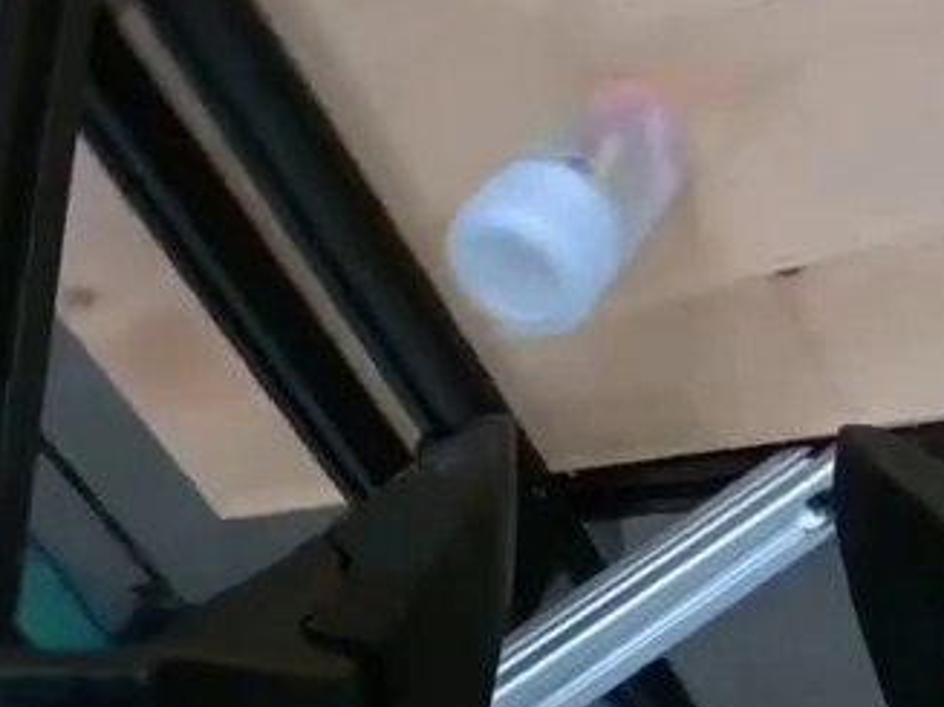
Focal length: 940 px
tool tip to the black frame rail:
9 inches.
